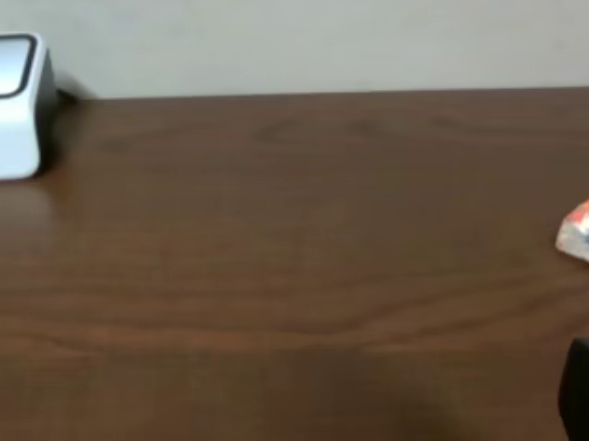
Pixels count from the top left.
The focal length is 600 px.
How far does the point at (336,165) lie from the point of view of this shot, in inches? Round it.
19 inches.

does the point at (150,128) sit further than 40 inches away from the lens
no

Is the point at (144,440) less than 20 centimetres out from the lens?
no

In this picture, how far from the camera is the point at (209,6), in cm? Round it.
Depth: 55 centimetres.

